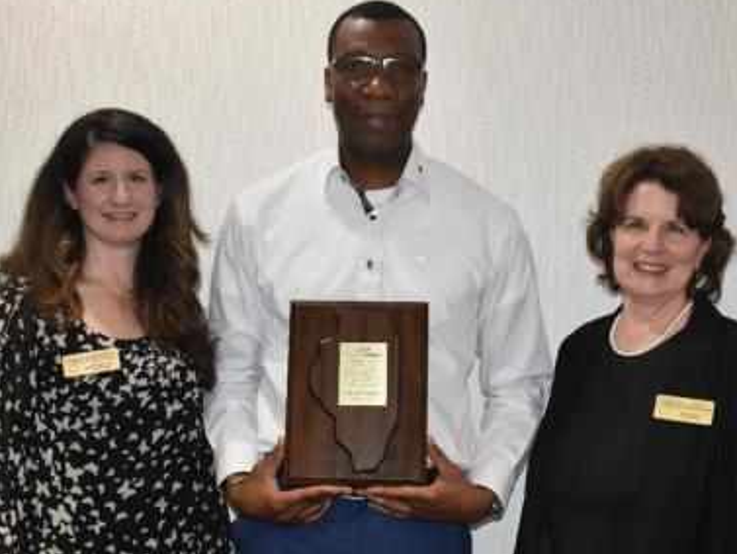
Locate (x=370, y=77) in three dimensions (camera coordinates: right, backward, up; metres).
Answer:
(0.00, -2.44, 0.44)

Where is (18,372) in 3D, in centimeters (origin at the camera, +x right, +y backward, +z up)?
(-69, -216, -19)

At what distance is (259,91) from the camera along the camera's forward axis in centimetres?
304

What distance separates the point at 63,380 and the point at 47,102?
1.15 m

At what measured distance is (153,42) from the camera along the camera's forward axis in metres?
3.03

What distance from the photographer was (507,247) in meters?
2.57

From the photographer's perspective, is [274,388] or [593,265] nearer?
[274,388]

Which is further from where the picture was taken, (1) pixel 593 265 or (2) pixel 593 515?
(1) pixel 593 265

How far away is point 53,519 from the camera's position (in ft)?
7.09

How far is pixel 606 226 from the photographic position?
2.36 m

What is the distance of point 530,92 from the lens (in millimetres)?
3030

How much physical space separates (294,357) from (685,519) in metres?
0.82

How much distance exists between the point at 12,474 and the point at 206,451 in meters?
0.41

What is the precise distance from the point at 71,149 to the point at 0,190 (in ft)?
2.77

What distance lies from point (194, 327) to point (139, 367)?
0.19 m

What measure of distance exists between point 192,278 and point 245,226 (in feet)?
0.64

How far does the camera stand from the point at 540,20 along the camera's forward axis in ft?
9.90

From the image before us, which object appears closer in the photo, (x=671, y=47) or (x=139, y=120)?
(x=139, y=120)

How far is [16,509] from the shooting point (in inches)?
84.1

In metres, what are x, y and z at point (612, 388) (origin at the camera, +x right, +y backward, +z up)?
(0.50, -2.26, -0.23)

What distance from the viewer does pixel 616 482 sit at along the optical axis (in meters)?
2.14
